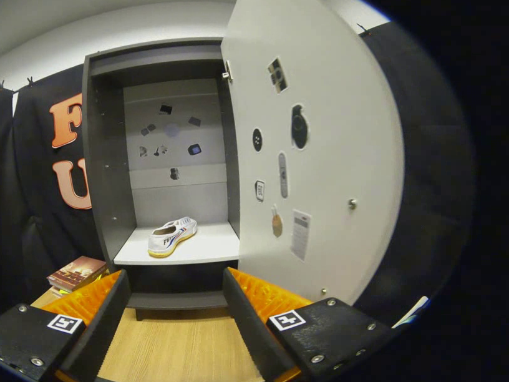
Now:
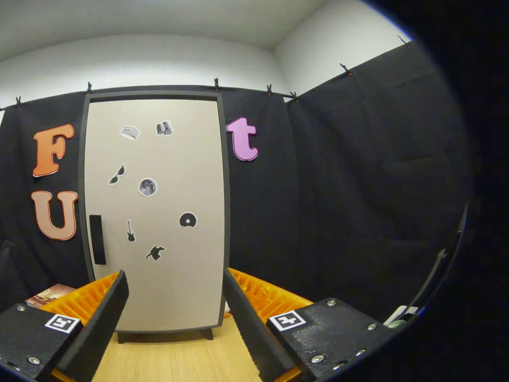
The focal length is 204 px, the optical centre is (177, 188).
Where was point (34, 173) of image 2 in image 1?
[53, 144]
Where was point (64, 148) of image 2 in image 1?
[82, 114]
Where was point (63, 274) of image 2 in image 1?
[89, 245]
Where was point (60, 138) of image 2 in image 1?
[76, 106]
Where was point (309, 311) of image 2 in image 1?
on the gripper
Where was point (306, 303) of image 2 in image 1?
on the gripper
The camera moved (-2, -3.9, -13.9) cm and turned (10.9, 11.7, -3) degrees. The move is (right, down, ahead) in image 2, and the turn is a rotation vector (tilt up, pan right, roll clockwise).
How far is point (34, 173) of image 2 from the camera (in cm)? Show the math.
Match in image 1: (53, 144)
Lens distortion: too large to triangulate
Depth ≈ 95.3 cm
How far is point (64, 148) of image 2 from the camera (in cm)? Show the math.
Match in image 1: (82, 114)
Lens distortion: too large to triangulate
Depth ≈ 98.1 cm
